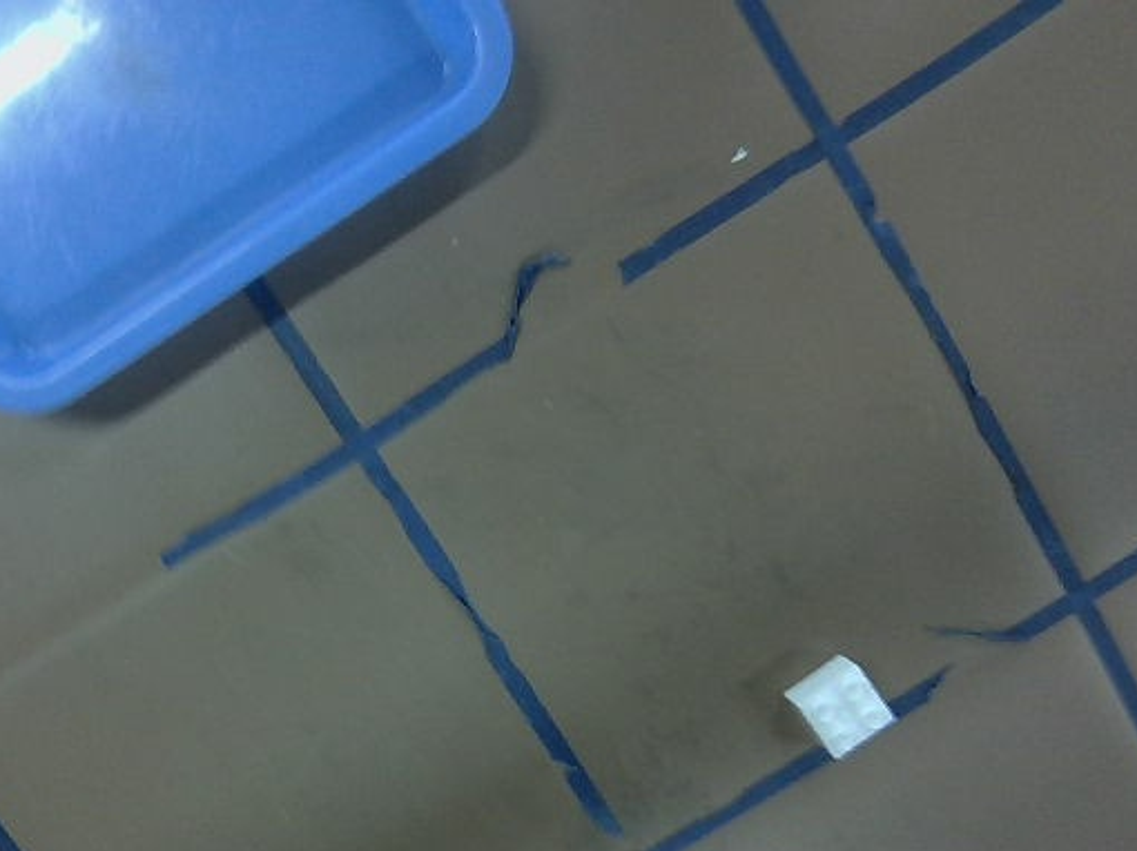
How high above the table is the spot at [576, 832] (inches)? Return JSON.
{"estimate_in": 0.0}

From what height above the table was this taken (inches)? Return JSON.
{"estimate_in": 17.9}

